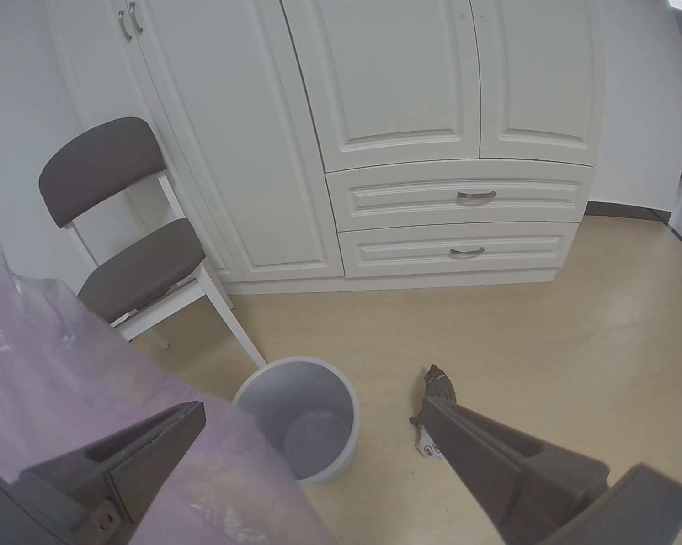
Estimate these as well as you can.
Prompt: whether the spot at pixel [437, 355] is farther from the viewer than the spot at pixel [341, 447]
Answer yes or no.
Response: Yes

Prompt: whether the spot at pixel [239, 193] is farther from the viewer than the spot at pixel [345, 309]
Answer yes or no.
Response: No

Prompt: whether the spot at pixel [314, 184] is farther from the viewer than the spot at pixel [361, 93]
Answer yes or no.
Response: Yes

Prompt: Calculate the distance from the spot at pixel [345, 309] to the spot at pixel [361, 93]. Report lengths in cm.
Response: 64.6 cm

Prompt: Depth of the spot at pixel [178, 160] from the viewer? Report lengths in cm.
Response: 58.1 cm

